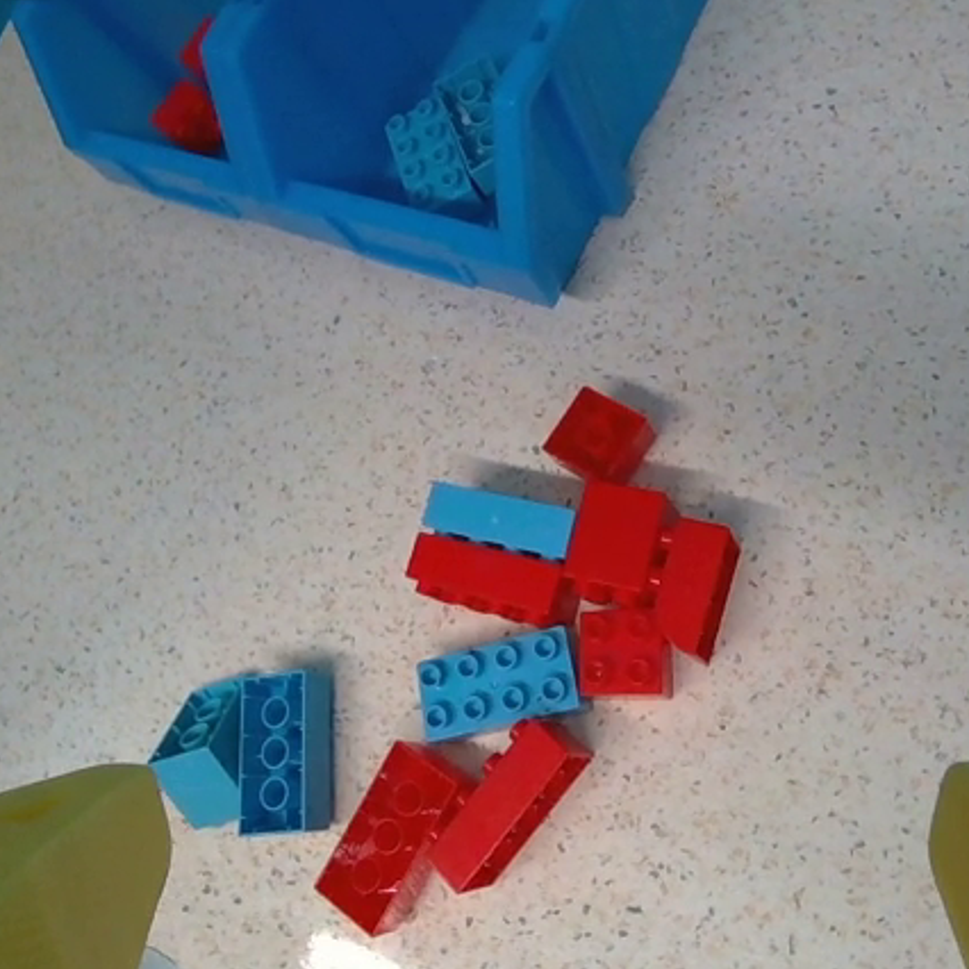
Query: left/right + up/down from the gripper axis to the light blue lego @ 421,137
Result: Left: 2.3 inches, up: 1.1 inches
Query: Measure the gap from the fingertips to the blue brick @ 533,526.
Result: 9.9 inches
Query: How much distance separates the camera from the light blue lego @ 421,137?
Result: 17.2 inches
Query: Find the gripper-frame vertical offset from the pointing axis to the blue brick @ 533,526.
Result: Down: 3.8 inches
